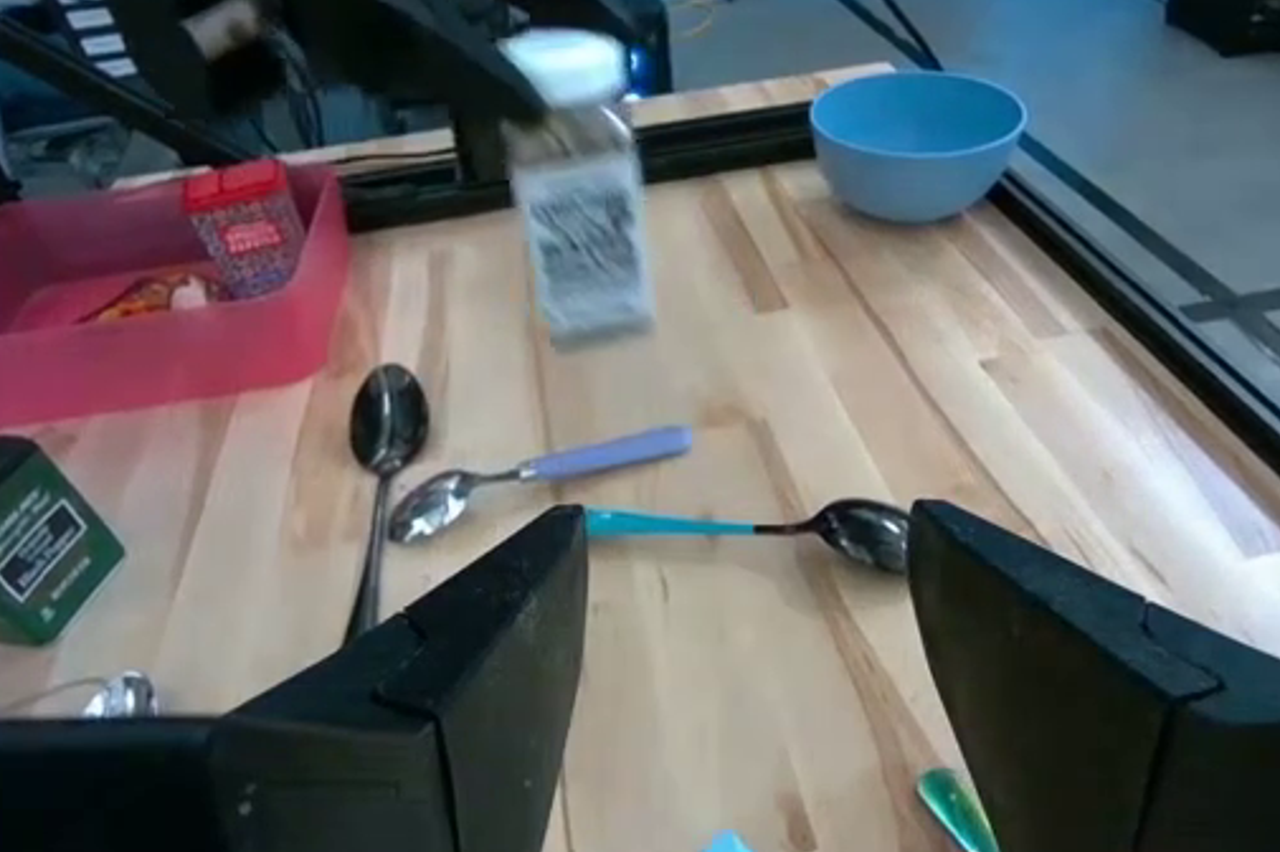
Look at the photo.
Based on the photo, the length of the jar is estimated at 10.3 cm.
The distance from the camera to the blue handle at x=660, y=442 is 43.9 cm.
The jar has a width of 4.3 cm.
